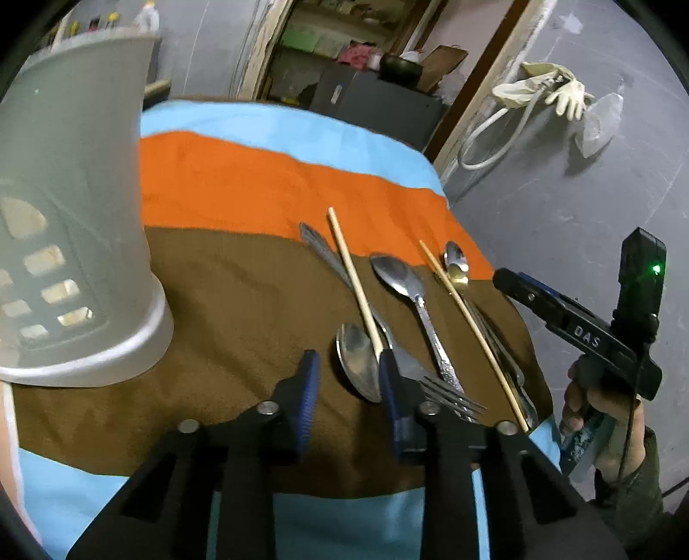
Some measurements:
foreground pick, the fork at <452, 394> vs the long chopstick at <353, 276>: The fork.
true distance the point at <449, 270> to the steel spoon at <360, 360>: 13.5 cm.
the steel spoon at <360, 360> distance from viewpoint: 13.4 cm.
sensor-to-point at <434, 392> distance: 14.1 cm.
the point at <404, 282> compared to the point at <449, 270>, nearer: The point at <404, 282>.
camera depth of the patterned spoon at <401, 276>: 19.1 cm.
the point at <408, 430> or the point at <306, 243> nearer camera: The point at <408, 430>.
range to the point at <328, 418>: 11.2 cm.
